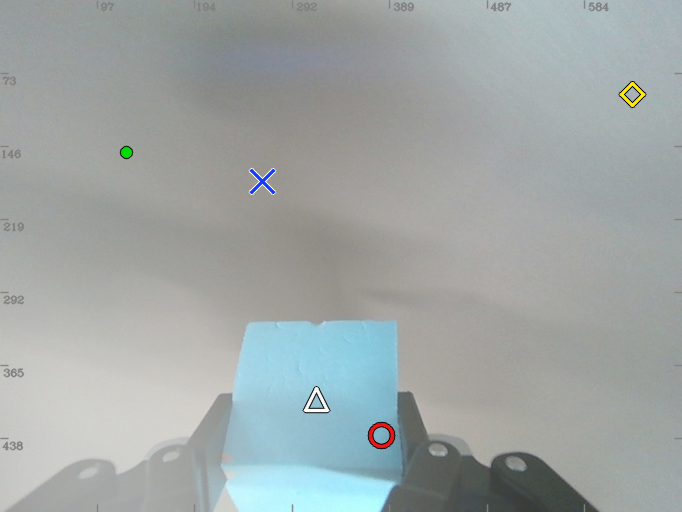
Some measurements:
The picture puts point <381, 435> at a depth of 13.1 centimetres.
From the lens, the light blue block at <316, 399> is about 14.2 centimetres away.
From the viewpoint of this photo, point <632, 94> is 16.1 centimetres away.
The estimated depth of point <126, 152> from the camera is 20.3 centimetres.
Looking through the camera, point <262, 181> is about 20.1 centimetres away.
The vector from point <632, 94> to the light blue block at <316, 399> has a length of 16.8 centimetres.
